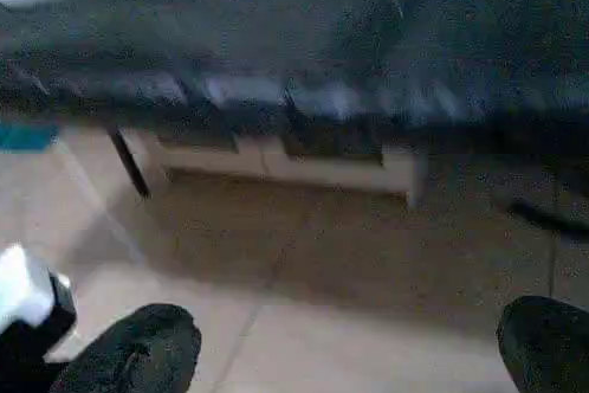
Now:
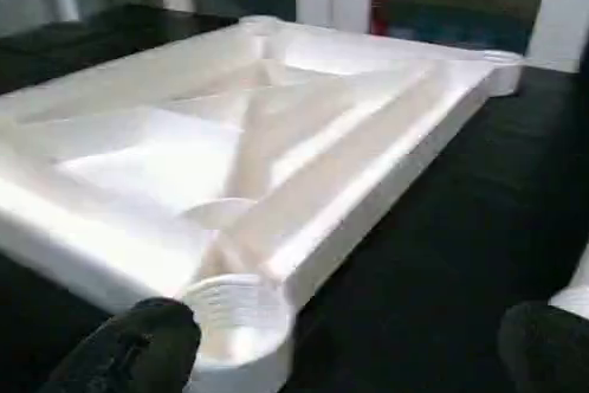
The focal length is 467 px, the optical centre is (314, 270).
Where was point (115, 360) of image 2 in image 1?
on the gripper
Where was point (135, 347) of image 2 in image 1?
on the gripper
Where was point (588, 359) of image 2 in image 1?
on the gripper
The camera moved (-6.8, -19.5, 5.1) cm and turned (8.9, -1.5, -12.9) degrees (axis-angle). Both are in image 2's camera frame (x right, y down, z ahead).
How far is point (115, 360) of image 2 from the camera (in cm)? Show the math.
Match in image 1: it moves with the camera, so can't triangulate
Depth by eye ≈ 7.0 cm
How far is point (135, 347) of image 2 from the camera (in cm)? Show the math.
Match in image 1: it moves with the camera, so can't triangulate
Depth by eye ≈ 7.4 cm
